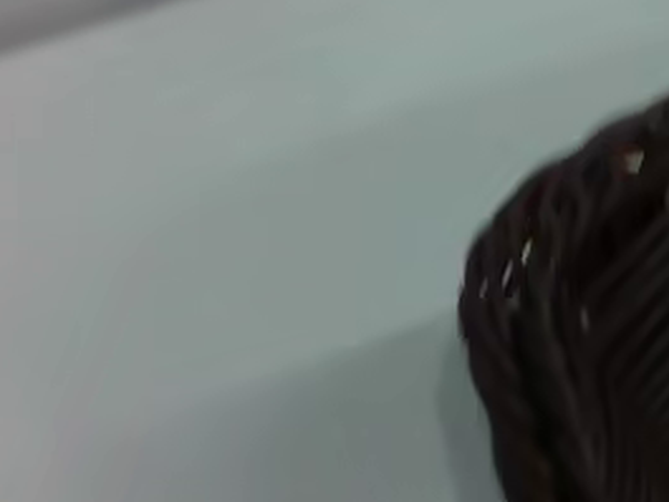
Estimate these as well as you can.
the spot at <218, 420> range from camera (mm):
365
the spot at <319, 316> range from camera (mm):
377
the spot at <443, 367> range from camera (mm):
362
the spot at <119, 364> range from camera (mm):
379
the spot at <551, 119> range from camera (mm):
401
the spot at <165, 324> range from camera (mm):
384
